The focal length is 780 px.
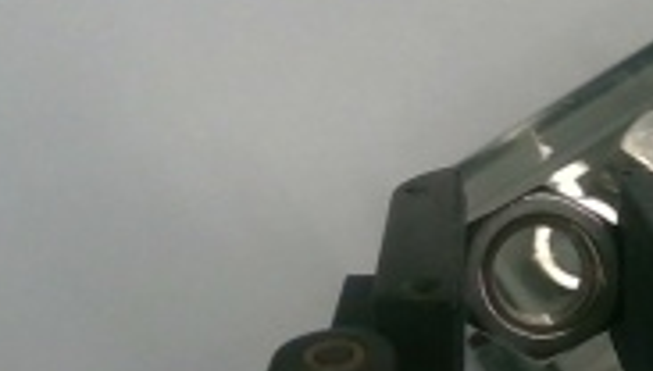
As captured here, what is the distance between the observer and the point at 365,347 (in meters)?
0.07

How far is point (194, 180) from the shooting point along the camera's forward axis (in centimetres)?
19.2

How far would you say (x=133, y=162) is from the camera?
0.20 metres

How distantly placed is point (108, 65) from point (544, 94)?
107mm

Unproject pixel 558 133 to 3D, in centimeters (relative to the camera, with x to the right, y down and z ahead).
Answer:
(4.4, -1.0, 14.3)

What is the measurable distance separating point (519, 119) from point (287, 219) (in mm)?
60

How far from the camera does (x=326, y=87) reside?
0.19m

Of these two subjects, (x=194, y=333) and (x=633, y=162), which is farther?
(x=194, y=333)

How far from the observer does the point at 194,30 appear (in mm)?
203

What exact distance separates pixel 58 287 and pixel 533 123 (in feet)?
0.38

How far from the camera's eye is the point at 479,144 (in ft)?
0.60

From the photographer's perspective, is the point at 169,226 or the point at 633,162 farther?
the point at 169,226

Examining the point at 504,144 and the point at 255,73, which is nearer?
the point at 504,144

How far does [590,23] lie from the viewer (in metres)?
0.18

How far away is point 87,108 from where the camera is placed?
0.20m

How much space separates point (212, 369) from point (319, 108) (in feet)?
0.21

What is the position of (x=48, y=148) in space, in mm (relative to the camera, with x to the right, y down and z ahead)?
(-65, -9, 201)

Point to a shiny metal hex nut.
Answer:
(537, 269)
